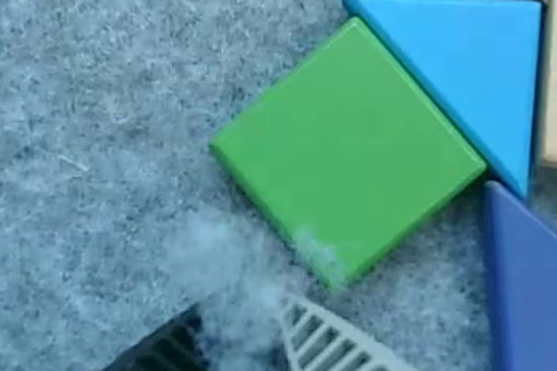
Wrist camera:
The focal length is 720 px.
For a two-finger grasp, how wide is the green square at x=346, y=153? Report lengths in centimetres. 3.4
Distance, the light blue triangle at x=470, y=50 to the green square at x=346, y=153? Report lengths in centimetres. 2.7
